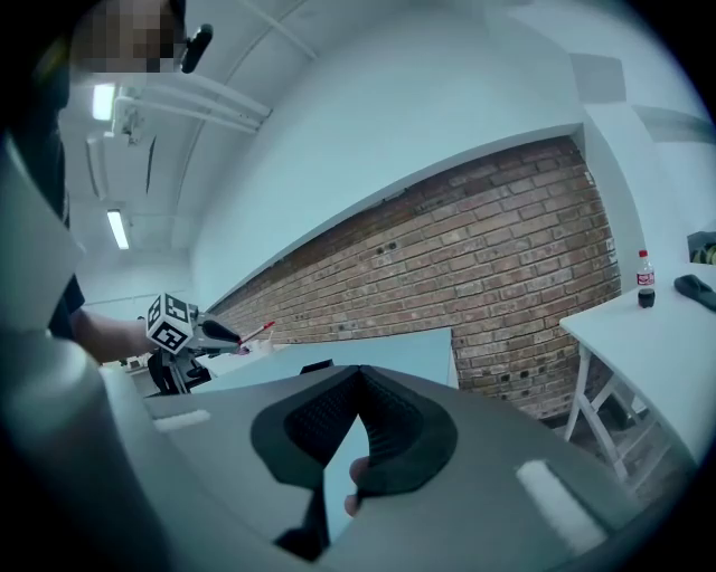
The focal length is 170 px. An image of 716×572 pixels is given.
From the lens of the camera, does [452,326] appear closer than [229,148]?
Yes

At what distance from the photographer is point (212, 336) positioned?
29.5cm

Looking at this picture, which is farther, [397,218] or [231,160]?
[231,160]

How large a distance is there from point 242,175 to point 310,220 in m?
1.12

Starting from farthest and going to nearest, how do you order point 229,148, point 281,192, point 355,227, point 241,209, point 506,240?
point 229,148
point 241,209
point 281,192
point 355,227
point 506,240

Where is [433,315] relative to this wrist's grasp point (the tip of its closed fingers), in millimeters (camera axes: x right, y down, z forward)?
(329, 85, 605)

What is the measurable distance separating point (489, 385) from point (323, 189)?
1.23 meters

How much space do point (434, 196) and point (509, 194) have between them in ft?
1.02

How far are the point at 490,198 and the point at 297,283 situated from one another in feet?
3.86

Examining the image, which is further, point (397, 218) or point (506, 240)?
point (397, 218)

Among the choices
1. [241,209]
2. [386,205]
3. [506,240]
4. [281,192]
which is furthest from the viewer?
[241,209]

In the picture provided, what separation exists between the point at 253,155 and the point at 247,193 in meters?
0.35

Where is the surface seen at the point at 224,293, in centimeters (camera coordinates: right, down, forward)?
(-157.5, 10.1, 164.3)

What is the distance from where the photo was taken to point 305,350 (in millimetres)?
986

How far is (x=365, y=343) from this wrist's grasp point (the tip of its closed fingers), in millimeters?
761

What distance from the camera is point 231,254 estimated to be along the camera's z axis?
4.651 ft

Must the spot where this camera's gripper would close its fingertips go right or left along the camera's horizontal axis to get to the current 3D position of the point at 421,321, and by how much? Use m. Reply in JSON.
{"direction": "right", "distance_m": 0.283}

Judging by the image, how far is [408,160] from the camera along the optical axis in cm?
55.2

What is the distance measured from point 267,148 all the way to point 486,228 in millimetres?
1507

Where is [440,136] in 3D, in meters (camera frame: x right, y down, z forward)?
(0.295, -0.552, 0.477)

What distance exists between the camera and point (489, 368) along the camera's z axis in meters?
0.60

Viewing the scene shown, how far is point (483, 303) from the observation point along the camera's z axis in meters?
0.60

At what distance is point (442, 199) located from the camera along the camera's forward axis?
62.9 cm

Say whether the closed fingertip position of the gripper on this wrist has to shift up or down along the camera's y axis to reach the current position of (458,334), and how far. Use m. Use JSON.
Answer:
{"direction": "down", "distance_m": 0.166}

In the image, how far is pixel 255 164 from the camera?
42.40 inches

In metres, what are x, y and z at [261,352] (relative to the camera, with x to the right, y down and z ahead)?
(-0.793, 0.542, 1.182)

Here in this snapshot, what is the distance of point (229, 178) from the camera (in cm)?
135.0
